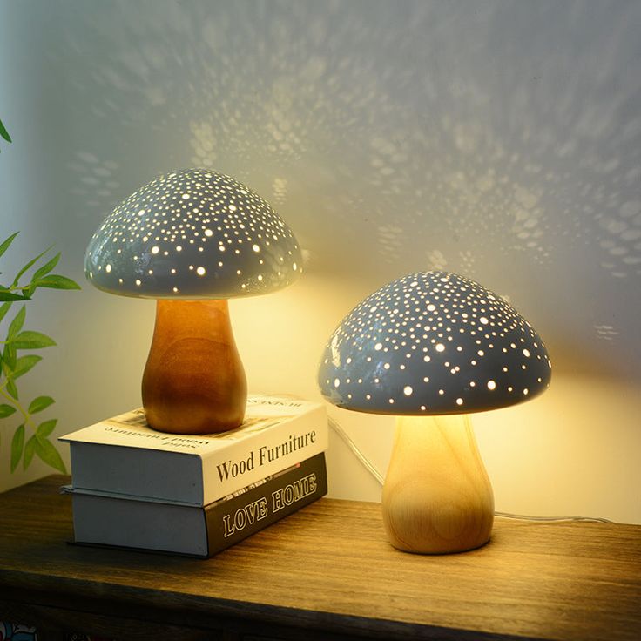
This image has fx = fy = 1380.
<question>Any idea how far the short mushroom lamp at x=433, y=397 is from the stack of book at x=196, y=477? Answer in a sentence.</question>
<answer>They're about 0.23 metres apart.</answer>
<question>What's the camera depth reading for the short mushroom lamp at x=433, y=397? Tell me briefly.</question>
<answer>Close to 1.10 metres.</answer>
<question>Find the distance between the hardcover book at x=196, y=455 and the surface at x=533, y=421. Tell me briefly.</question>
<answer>Around 0.33 metres, point to point.</answer>
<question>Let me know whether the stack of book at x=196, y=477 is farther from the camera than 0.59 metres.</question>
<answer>Yes.</answer>
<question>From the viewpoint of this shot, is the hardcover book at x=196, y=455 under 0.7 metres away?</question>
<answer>No.</answer>
